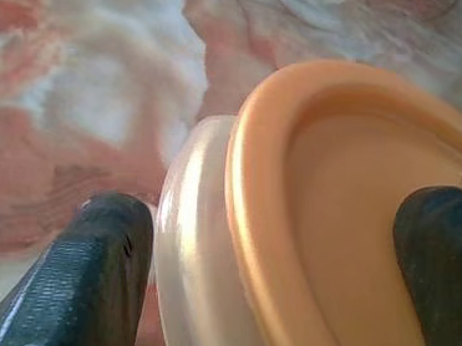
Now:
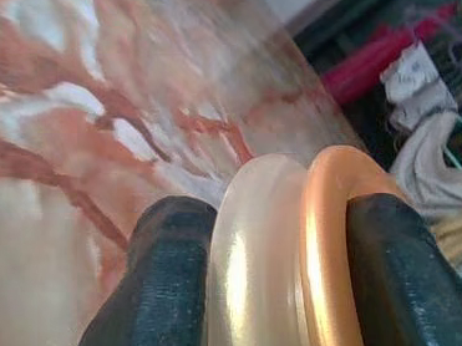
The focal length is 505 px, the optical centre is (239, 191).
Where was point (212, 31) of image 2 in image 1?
[406, 57]
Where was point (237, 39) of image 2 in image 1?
[446, 59]
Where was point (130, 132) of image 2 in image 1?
hidden
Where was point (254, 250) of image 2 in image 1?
moved
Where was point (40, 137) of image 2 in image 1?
hidden
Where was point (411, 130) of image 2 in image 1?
out of view
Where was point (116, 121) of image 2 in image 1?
hidden
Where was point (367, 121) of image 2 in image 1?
out of view
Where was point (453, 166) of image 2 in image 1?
out of view
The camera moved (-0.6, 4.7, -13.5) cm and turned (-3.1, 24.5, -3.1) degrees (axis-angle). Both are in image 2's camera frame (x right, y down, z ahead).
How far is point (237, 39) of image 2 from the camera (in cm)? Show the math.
In image 1: (446, 59)
Lens distortion: small
With the camera's turn undone = (446, 59) rotated by (3.1, -24.5, 3.1) degrees = (228, 46)
Shift in x = 228 - 237 = -9 px, too small to triangulate
Depth by eye ~ 57.2 cm
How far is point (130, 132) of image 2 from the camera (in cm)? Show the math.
In image 1: hidden, so can't triangulate
Depth by eye ~ 27.3 cm
